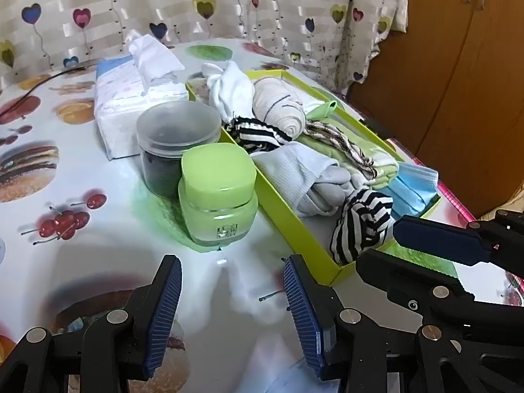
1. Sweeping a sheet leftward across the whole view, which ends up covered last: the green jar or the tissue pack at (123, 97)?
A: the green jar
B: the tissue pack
B: the tissue pack
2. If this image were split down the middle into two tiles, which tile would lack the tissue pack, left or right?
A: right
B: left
A: right
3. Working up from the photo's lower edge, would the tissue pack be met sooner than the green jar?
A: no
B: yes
A: no
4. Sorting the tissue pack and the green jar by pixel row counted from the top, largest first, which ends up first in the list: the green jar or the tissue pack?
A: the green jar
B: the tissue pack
A: the green jar
